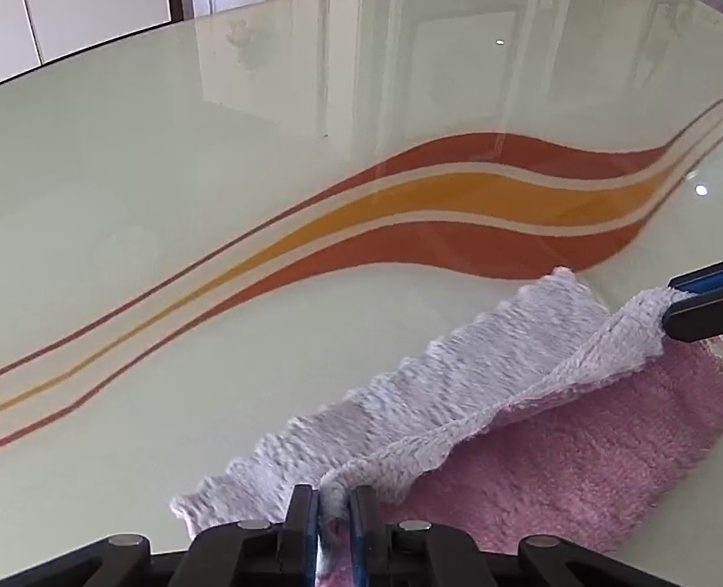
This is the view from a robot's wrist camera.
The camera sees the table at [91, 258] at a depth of 32 cm.
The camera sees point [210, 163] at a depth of 38 cm.
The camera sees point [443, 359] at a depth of 24 cm.
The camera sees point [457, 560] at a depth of 9 cm.
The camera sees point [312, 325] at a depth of 29 cm.
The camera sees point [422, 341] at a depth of 29 cm.
